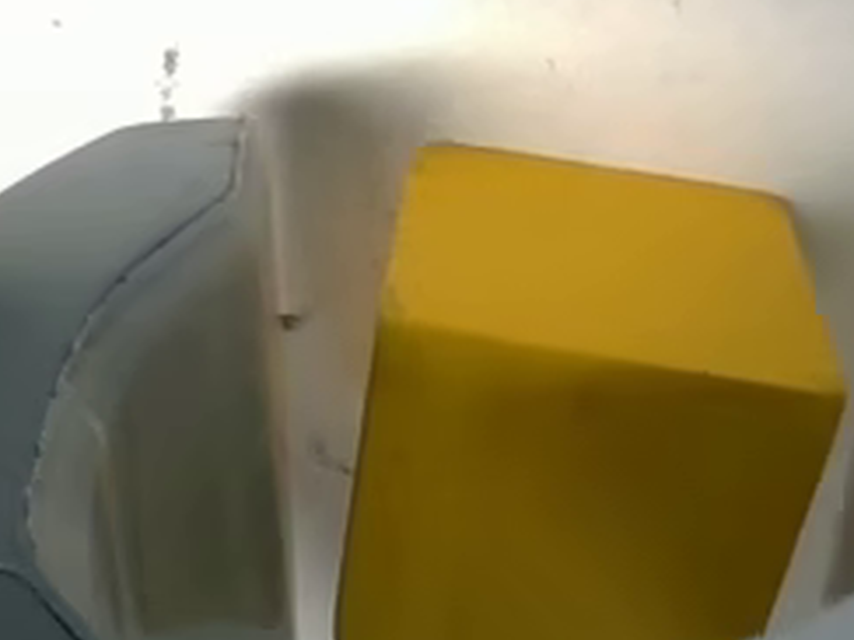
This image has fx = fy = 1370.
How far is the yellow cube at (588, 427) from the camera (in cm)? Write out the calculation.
Physical size ≈ 3.8 cm
Endpoints: (370, 395), (823, 463)
Size in the image = √((823 − 370)² + (463 − 395)²) = 458 px
Depth = focal length × physical size ÷ size in the image = 1370 × 3.8 ÷ 458 = 11.4 cm
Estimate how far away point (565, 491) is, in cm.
11.9
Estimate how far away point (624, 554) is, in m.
0.120
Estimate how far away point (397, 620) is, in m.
0.127
